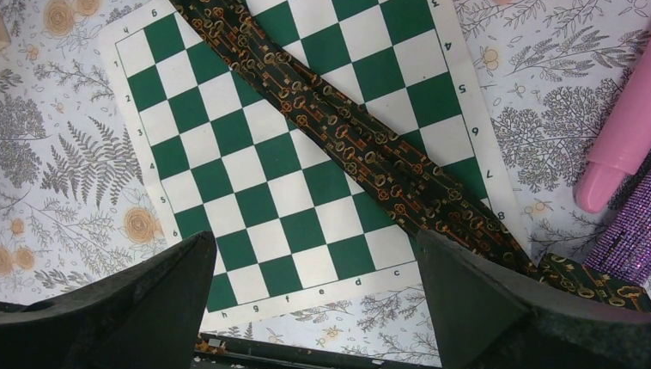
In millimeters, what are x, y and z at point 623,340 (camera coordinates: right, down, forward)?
(40, 21, 49)

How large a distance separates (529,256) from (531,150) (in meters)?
0.090

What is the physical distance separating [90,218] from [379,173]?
328 mm

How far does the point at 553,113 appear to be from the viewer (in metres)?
0.301

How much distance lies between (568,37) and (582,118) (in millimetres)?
64

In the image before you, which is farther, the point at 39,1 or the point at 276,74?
the point at 39,1

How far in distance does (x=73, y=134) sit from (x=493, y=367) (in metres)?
0.460

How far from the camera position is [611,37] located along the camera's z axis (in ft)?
0.944

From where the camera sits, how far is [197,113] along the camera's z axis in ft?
1.203

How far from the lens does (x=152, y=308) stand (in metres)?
0.092

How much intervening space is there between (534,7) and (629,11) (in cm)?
6.5

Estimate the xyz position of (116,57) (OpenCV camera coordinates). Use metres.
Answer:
(-0.217, -0.132, 0.380)

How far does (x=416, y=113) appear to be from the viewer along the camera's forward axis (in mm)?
323

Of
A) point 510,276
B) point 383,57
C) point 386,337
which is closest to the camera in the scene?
point 510,276

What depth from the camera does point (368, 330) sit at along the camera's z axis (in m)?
0.354

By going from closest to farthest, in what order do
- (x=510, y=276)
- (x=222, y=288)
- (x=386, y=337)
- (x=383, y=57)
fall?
(x=510, y=276) → (x=383, y=57) → (x=386, y=337) → (x=222, y=288)

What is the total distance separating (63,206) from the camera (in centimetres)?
41.7

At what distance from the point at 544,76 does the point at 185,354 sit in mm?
319

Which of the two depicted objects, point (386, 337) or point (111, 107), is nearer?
point (386, 337)

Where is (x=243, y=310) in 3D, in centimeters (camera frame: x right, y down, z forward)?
(-8.5, 13.0, 37.9)

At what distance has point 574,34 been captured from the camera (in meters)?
0.293

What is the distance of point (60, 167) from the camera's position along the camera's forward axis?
1.350ft

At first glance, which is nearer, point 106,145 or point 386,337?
point 386,337
